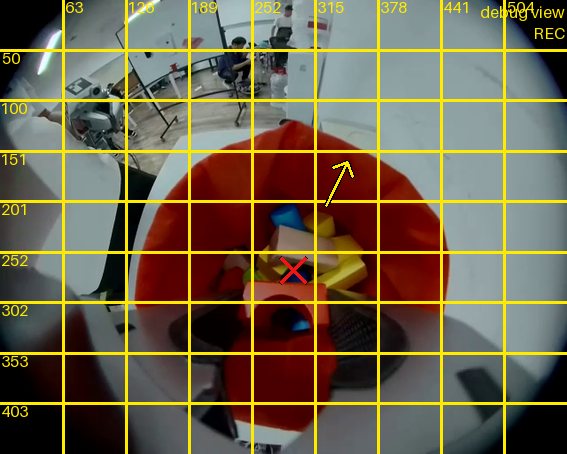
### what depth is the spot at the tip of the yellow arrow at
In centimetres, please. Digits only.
7.0

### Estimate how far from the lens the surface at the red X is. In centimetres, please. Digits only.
13.6

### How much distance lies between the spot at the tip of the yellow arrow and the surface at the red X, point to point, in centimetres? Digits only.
11.1

